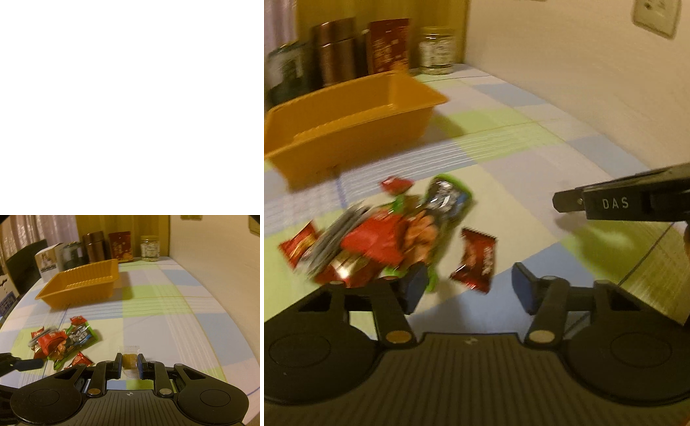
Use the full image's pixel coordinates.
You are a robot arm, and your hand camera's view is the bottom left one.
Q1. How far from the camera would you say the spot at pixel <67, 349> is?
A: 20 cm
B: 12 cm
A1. A: 20 cm

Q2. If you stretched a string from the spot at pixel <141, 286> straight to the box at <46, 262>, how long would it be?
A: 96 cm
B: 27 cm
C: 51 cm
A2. C: 51 cm

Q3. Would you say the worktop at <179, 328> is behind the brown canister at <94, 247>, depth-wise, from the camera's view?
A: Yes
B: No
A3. B: No

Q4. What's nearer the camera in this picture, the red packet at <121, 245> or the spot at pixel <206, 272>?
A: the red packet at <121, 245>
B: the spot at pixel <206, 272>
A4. B: the spot at pixel <206, 272>

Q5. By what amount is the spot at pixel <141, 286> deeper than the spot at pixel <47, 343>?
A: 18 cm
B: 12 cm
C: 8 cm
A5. A: 18 cm

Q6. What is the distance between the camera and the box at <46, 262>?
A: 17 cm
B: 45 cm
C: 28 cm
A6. B: 45 cm

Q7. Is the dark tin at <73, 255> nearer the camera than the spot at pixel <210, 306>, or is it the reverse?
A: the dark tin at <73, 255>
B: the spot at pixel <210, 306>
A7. B: the spot at pixel <210, 306>

